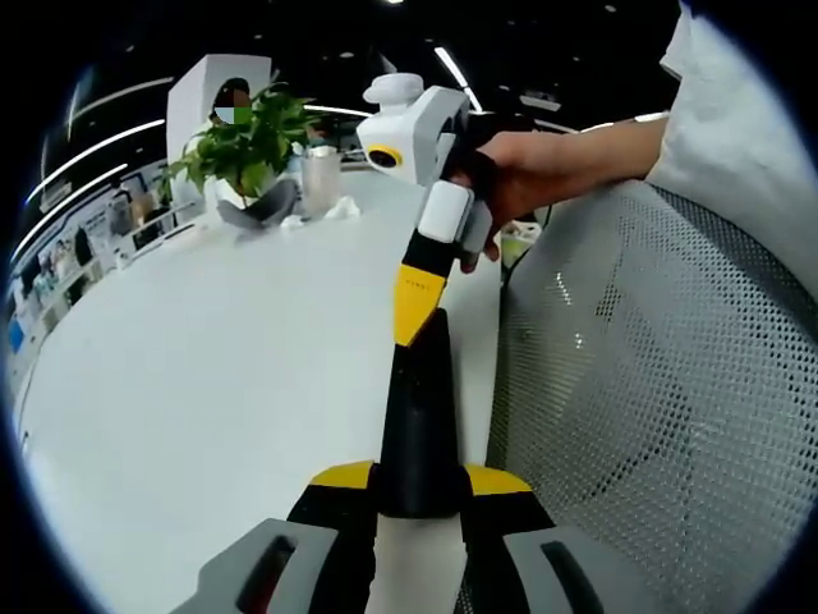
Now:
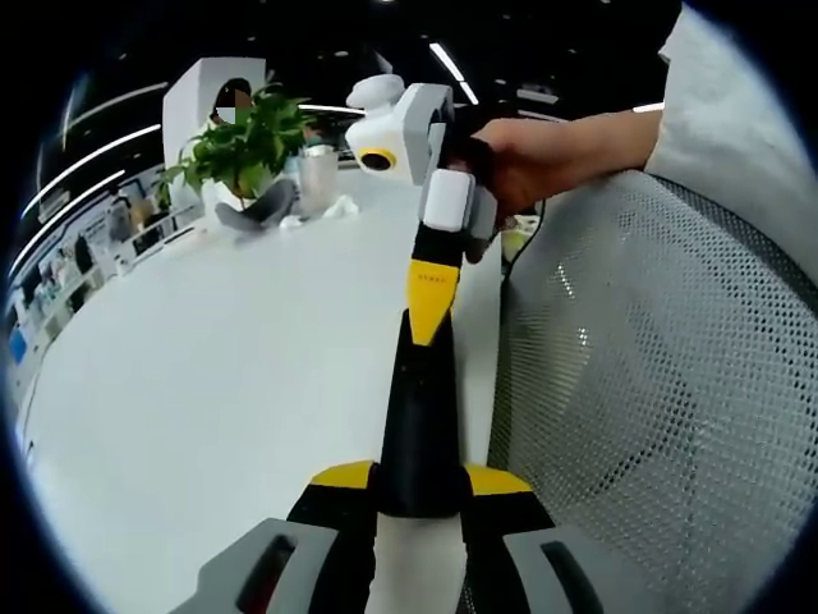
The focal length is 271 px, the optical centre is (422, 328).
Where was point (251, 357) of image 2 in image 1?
[251, 355]
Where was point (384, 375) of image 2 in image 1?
[384, 376]
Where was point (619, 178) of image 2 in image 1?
[621, 187]
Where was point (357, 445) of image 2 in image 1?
[357, 446]
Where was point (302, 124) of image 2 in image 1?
[306, 124]
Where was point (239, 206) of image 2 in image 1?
[241, 204]
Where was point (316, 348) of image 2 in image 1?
[316, 348]
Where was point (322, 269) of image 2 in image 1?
[323, 269]
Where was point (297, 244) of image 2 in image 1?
[299, 244]
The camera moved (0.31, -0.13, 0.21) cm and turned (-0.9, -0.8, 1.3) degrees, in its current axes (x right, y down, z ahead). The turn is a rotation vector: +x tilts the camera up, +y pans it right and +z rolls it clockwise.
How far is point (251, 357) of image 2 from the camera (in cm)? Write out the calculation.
Match in image 1: (251, 355)
Lens distortion: too large to triangulate
Estimated depth ≈ 18.2 cm
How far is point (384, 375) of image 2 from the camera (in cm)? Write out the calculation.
Match in image 1: (384, 376)
Lens distortion: small
Without the rotation = (384, 376) rotated by (0.9, 0.8, -1.3) degrees = (389, 372)
Parallax in x = 389 - 384 = 5 px, too small to triangulate
Estimated depth ≈ 17.3 cm
